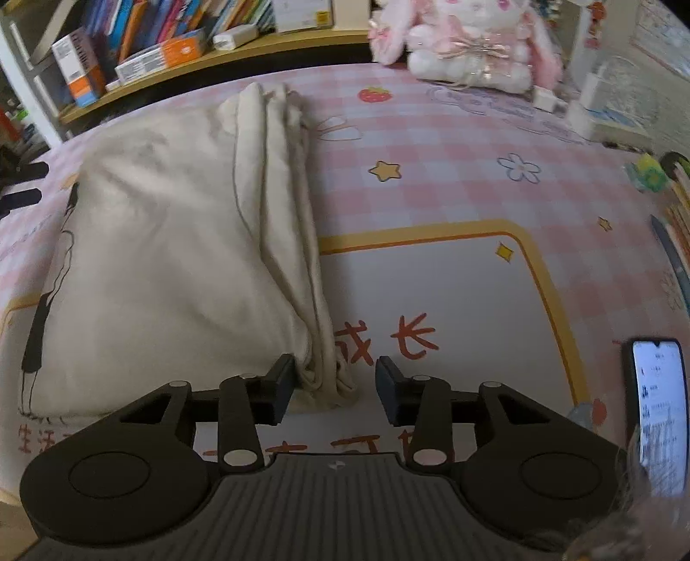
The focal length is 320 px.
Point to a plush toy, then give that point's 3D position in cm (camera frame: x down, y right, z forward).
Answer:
(470, 39), at (-27.4, 15.0, 25.5)

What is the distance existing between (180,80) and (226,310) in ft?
1.433

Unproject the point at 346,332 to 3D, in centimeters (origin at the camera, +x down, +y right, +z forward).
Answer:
(2.5, 0.6, 17.6)

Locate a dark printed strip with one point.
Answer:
[36, 332]

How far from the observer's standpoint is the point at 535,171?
0.766 ft

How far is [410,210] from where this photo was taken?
216 millimetres

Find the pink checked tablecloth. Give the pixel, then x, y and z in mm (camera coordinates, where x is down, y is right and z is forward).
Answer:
(452,143), at (-128, 105, 255)

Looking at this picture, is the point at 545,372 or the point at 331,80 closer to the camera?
the point at 545,372

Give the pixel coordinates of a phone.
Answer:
(659, 414)

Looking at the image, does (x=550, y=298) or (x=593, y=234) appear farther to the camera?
(x=593, y=234)

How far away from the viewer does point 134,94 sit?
38.9cm

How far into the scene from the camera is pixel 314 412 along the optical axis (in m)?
0.155

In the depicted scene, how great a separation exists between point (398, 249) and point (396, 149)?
0.106m

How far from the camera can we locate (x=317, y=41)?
13.63 inches

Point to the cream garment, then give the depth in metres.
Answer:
[172,268], 0.179 metres

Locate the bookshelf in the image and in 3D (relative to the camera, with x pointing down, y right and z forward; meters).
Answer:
[207, 61], at (-0.323, -0.182, 0.351)

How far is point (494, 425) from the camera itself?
0.206 feet

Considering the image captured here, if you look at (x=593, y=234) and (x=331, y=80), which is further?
(x=331, y=80)

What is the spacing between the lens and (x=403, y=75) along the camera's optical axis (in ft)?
1.090

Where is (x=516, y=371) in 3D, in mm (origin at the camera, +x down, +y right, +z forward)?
(47, 101, 155)

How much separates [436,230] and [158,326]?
7.16 inches

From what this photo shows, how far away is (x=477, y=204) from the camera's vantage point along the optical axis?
216 mm

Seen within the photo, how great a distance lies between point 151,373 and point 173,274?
61 millimetres
